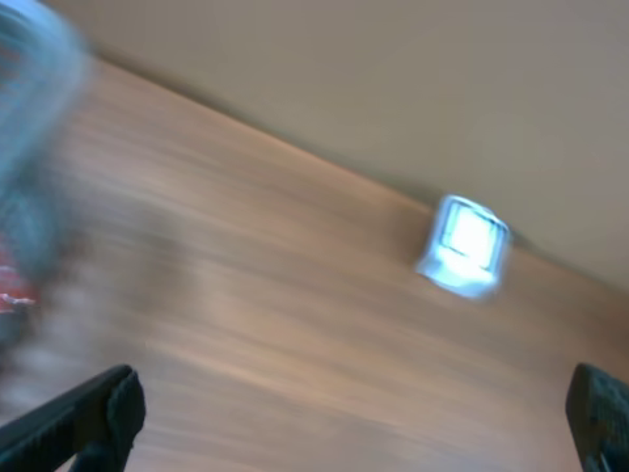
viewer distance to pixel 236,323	563 mm
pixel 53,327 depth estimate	505 mm
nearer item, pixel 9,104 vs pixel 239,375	pixel 9,104
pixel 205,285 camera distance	575 mm
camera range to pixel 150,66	686 mm
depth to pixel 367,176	744 mm
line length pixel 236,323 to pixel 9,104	343 mm
